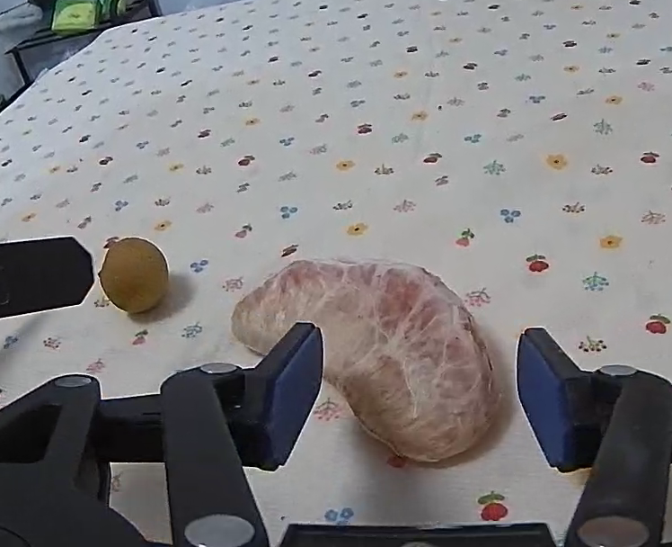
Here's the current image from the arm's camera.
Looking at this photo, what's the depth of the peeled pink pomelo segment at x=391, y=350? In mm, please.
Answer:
The depth is 180 mm.
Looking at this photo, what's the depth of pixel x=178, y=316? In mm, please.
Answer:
The depth is 236 mm.
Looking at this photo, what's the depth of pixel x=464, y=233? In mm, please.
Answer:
The depth is 231 mm.
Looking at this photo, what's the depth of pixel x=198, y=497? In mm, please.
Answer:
The depth is 68 mm.
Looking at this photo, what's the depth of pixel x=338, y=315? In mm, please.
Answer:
The depth is 195 mm.
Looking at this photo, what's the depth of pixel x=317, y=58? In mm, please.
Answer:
The depth is 385 mm.
